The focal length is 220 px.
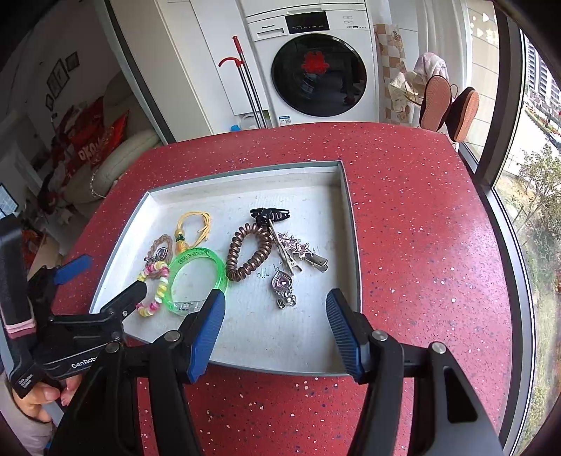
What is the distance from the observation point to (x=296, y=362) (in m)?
0.149

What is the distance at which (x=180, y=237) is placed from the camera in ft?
0.788

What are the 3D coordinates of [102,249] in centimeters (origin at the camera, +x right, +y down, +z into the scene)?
(-32.3, 1.9, 31.0)

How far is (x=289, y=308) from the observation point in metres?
0.176

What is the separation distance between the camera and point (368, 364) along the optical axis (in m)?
0.064

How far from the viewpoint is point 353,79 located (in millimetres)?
817

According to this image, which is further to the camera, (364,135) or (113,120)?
(113,120)

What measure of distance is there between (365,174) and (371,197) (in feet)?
0.145

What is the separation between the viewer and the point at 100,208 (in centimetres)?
42.0

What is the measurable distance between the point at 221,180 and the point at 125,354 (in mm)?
240

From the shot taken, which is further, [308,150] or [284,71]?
[284,71]

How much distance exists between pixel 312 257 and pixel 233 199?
139 millimetres

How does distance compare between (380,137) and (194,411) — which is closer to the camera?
(194,411)

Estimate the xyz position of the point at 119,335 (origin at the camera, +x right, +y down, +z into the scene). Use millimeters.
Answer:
(-112, 69, 115)

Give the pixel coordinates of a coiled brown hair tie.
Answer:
(245, 256)

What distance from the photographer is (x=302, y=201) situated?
244mm

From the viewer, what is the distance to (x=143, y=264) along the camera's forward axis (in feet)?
0.822

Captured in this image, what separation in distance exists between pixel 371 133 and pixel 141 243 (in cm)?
40.7
